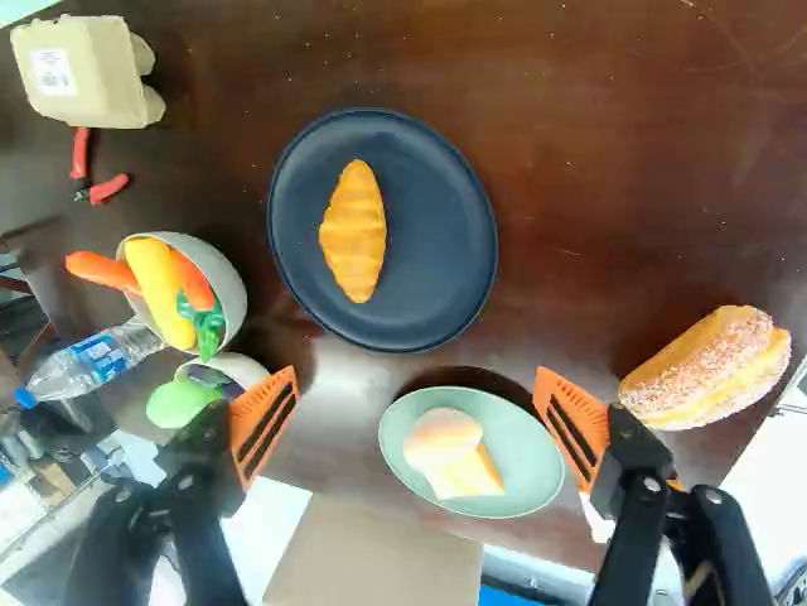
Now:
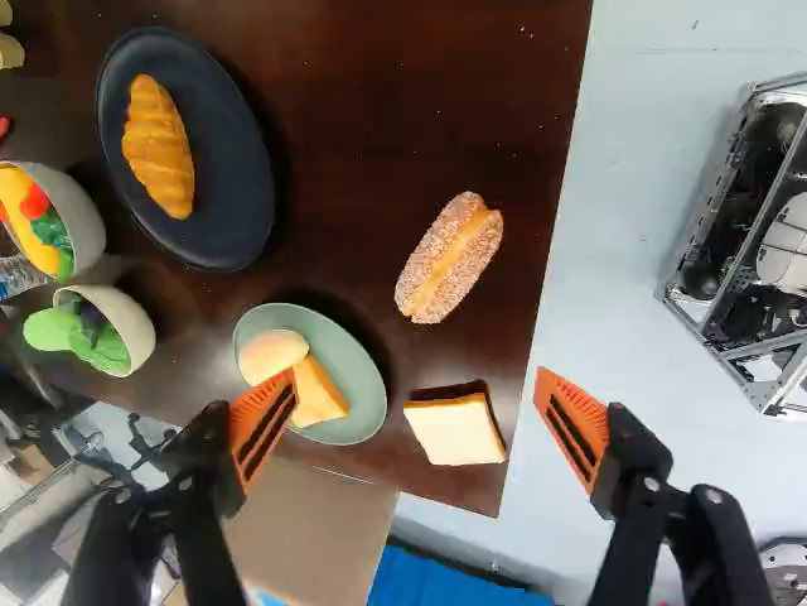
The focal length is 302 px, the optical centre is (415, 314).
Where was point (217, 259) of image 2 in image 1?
[390, 341]
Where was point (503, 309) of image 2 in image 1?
hidden
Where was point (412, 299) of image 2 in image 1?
[668, 412]
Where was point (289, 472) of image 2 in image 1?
[371, 517]
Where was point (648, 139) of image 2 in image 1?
hidden
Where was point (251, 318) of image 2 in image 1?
[415, 398]
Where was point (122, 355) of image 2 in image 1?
hidden
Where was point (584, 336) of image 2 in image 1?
hidden
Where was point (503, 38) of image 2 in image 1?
out of view
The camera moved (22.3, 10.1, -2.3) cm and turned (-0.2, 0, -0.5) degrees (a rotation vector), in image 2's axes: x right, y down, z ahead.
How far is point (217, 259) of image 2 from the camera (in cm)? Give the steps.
In image 1: (390, 341)
Lens distortion: small
With the camera's turn undone = (390, 341) rotated by (0.2, 0, 0.5) degrees = (390, 340)
Parallax in x = 390 - 217 = 173 px
Pixels from centre = 390 - 415 = -25 px
Depth = (focal length * move right - pixels from centre * move ahead) / parallax = (302 * 22.3 - (-25) * (-2.3)) / 173 = (6734.6 - 57.5) / 173 = 6677.1 / 173 = 38.6 cm
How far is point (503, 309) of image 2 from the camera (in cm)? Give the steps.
In image 1: hidden, so can't triangulate
Estimated depth ~ 31.8 cm
